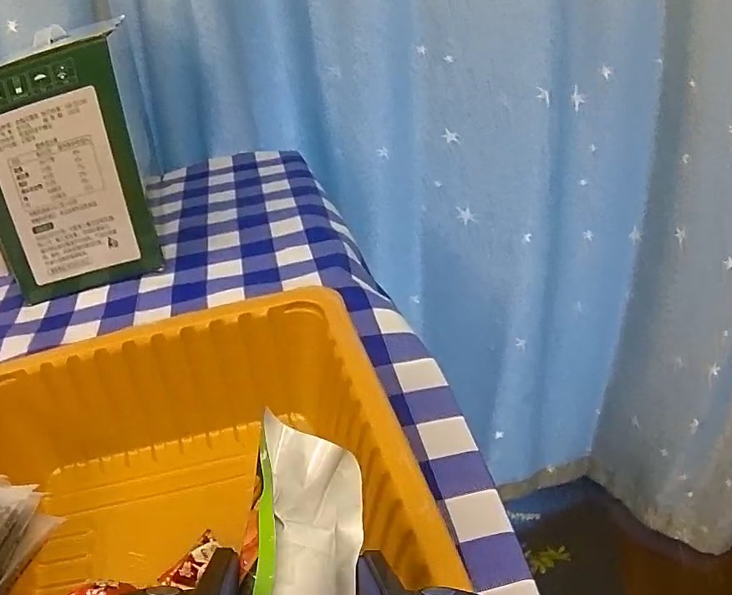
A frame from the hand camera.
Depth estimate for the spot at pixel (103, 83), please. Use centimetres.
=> Roughly 42 centimetres
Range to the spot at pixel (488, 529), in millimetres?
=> Roughly 277 millimetres
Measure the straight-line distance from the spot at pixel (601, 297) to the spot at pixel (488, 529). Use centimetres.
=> Roughly 73 centimetres
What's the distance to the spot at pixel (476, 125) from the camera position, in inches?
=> Roughly 30 inches
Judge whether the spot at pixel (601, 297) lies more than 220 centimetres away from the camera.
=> No
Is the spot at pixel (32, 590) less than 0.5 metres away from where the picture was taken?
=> Yes
